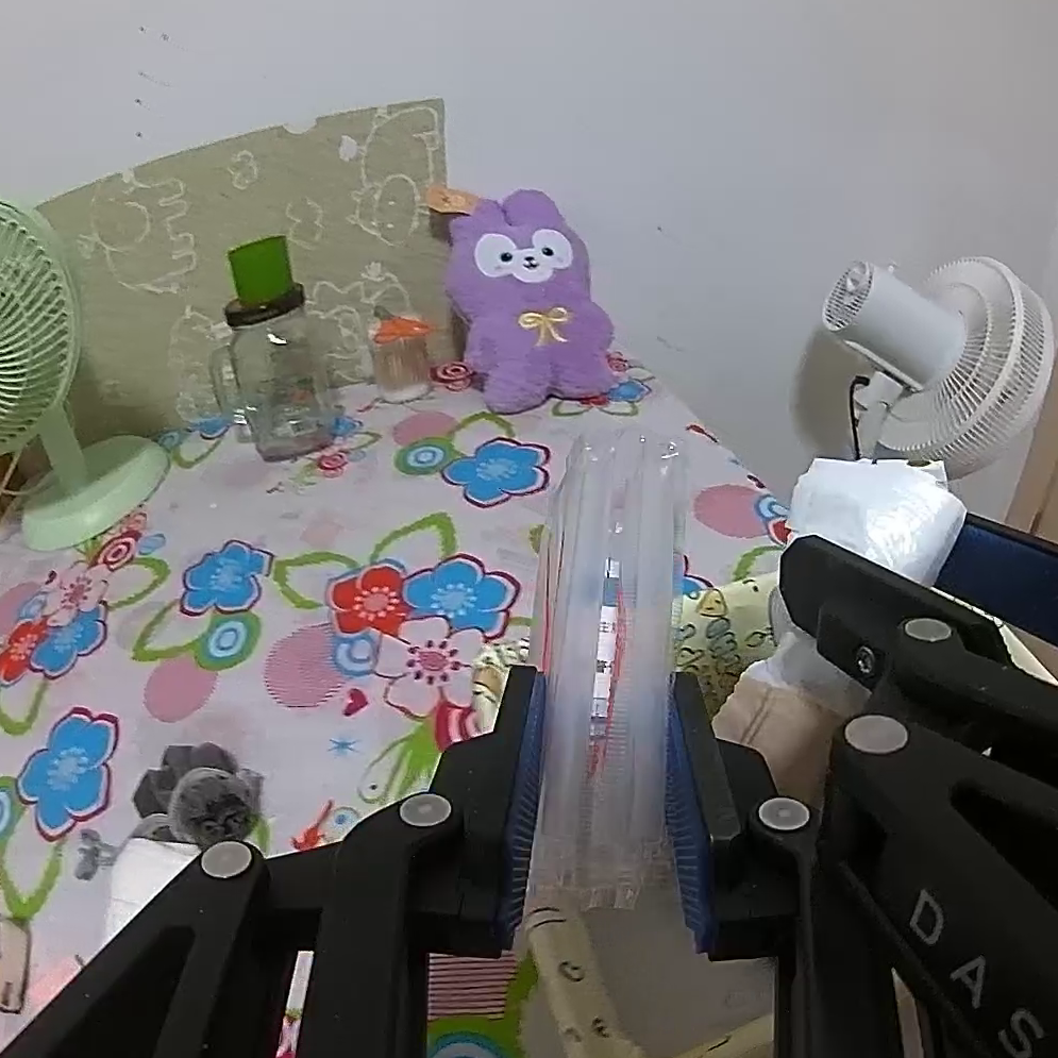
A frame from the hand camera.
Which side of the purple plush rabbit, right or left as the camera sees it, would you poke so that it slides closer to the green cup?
right
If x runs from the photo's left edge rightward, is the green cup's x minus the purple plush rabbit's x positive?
no
